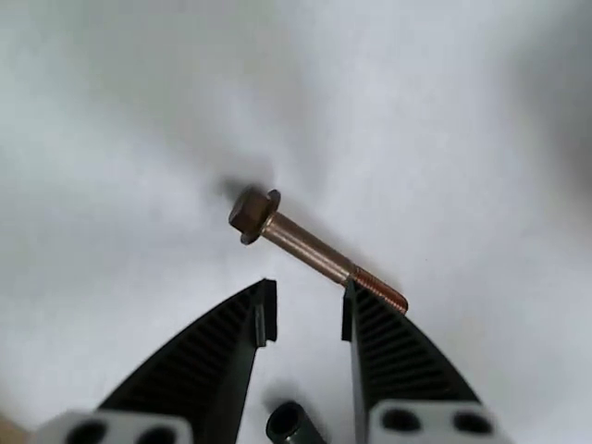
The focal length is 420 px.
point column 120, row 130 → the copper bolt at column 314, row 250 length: 0.076 m
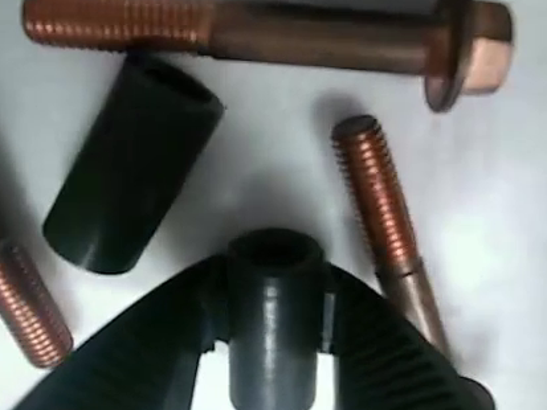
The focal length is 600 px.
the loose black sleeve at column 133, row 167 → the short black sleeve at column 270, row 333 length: 0.038 m
